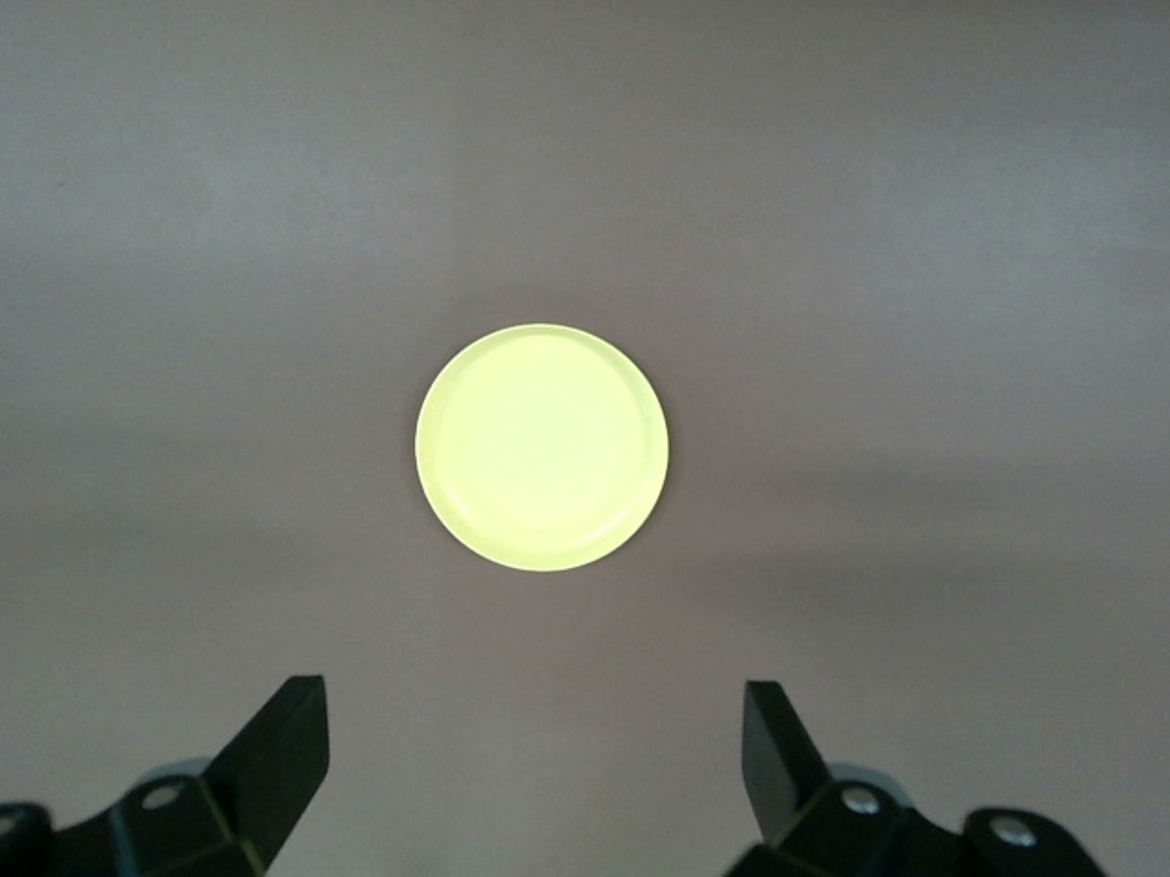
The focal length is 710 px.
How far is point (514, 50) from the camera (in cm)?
47.6
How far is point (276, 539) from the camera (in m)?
0.543
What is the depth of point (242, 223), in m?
0.498
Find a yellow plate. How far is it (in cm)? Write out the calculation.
Location: (542, 448)
Edges: (454, 359), (630, 535)
Size in pixels = sqrt((630 - 454)**2 + (535 - 359)**2) = 249 px
True size ~ 18.3 cm
Distance from the camera = focal length * true size / size in pixels = 710 * 18.3 / 249 = 52.2 cm
